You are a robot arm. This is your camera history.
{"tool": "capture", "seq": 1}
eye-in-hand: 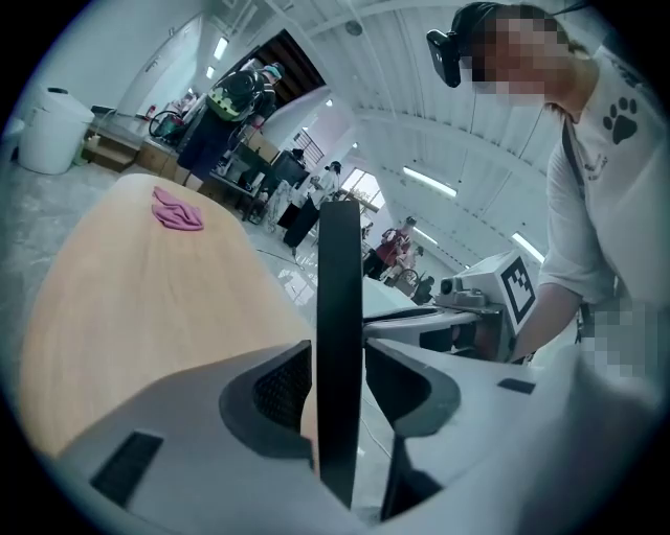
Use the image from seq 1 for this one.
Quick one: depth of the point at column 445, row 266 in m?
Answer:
4.01 meters
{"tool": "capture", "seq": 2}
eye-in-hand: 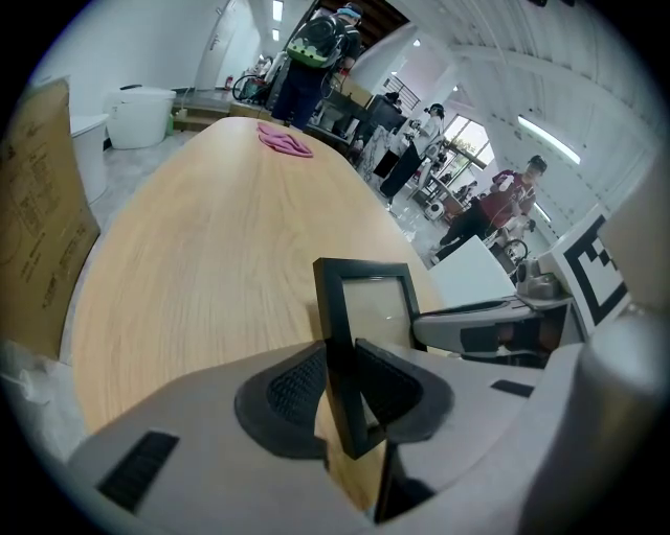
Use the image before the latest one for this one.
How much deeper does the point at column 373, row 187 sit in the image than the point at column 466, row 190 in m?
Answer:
2.19 meters
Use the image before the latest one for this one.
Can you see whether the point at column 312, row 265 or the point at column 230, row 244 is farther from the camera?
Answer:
the point at column 312, row 265
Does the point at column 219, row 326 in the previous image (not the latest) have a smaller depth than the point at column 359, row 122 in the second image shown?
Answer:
yes
